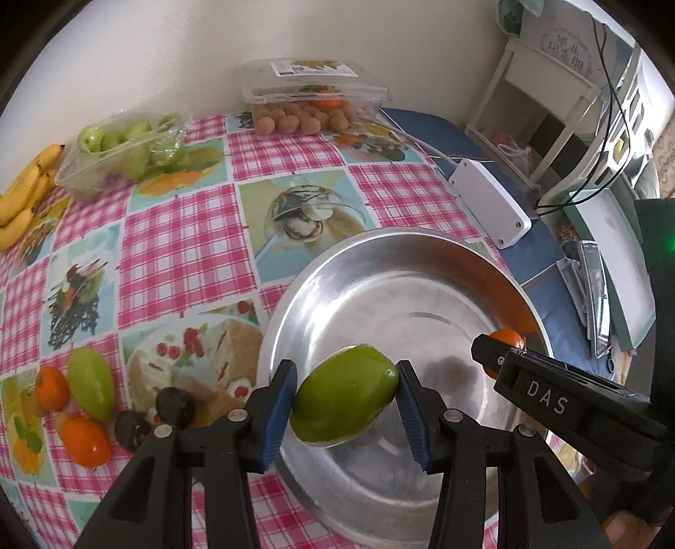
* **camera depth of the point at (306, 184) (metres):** 0.241
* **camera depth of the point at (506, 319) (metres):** 0.200
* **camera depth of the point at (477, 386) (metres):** 0.181
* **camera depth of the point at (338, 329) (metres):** 0.179
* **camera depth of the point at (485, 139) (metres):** 0.423
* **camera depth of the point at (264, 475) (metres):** 0.129
